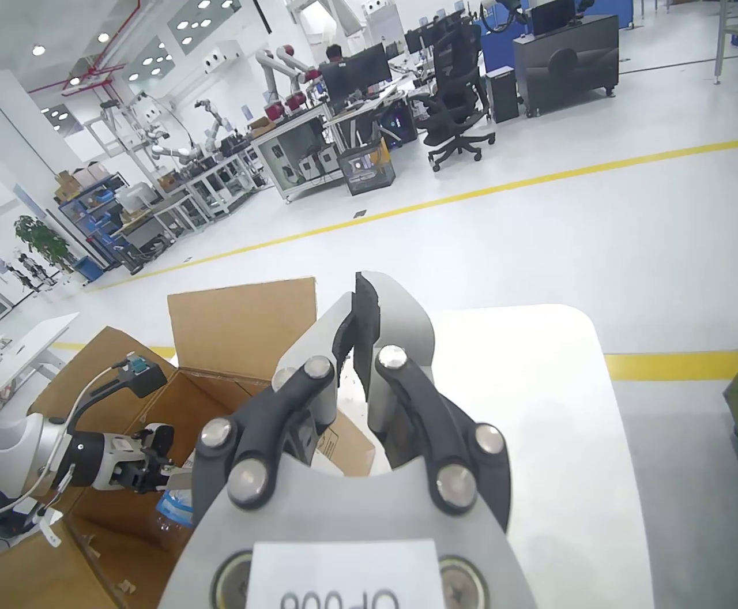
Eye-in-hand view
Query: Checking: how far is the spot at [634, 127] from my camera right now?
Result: 6.0ft
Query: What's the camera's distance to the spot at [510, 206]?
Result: 5.7ft
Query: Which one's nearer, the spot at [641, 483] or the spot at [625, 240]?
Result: the spot at [641, 483]
